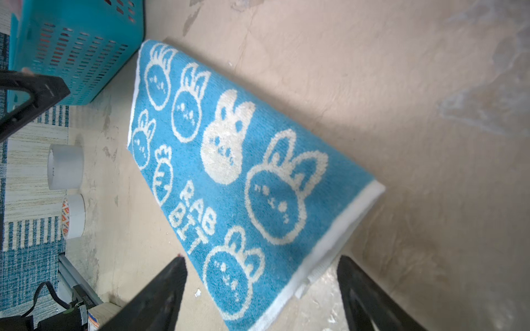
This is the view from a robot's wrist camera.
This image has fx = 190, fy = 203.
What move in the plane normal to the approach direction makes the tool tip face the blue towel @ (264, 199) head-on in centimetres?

Shift 0.3 centimeters right and 1.5 centimeters up.

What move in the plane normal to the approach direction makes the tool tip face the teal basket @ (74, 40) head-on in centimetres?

Shift 22.2 centimeters left and 11.0 centimeters up.

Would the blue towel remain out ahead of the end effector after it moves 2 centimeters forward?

yes

